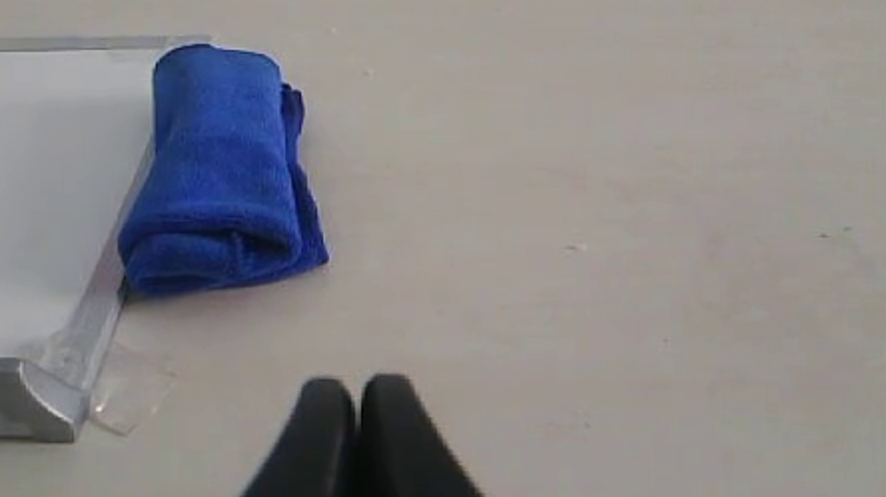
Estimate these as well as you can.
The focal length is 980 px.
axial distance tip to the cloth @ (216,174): 27.5 centimeters
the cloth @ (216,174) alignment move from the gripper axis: left by 5.7 centimeters, then down by 6.3 centimeters
